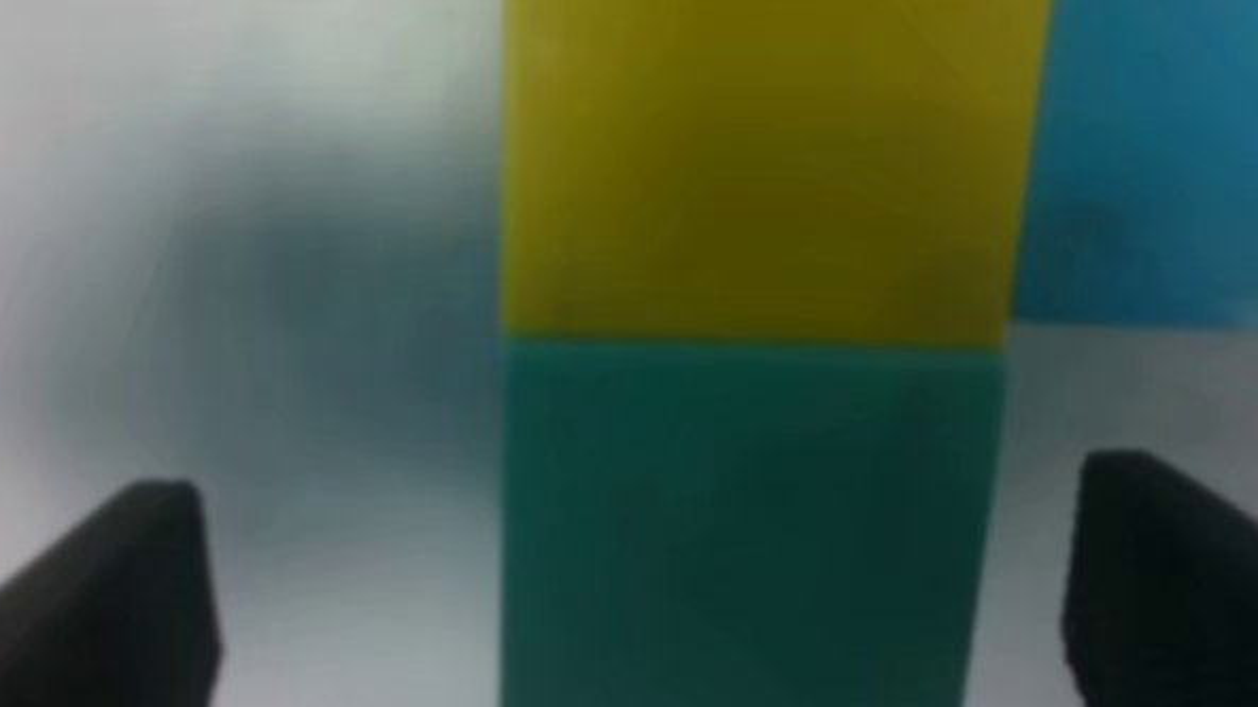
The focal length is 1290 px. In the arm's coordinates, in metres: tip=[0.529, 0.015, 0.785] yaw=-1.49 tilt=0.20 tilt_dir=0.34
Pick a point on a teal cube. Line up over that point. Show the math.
Teal cube: pixel (749, 533)
Going straight down, the gripper lands at: (609, 525)
Gap right in the picture ≈ 0.012 m
Gap up in the picture ≈ 0.003 m
Picture right, in the arm's axes = (cos(yaw), sin(yaw)) = (cos(-1.49), sin(-1.49)) = (0.081, -0.997)
Picture up, in the arm's axes = (-sin(yaw), cos(yaw)) = (0.997, 0.081)
Move = gap right · picture right + gap up · picture up = 0.012 · (0.081, -0.997) + 0.003 · (0.997, 0.081) = (0.004, -0.012) m
Goal = tip + move = (0.529, 0.015) + (0.004, -0.012) = (0.533, 0.003) m
Distance to move = √(0.004² + (-0.012)²) = 0.013 m
Lined up before the move (within 0.02 m)? 0.013 < 0.02, so yes
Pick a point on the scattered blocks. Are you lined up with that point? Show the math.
Scattered blocks: pixel (759, 264)
Going straight down, the gripper lands at: (609, 525)
Gap right in the picture ≈ 0.012 m
Gap up in the picture ≈ 0.027 m
Picture right, in the arm's axes = (cos(yaw), sin(yaw)) = (cos(-1.49), sin(-1.49)) = (0.081, -0.997)
Picture up, in the arm's axes = (-sin(yaw), cos(yaw)) = (0.997, 0.081)
Move = gap right · picture right + gap up · picture up = 0.012 · (0.081, -0.997) + 0.027 · (0.997, 0.081) = (0.028, -0.010) m
Goal = tip + move = (0.529, 0.015) + (0.028, -0.010) = (0.557, 0.005) m
Distance to move = √(0.028² + (-0.010)²) = 0.030 m
Lined up (within 0.02 m)? 0.030 ≥ 0.02, so no
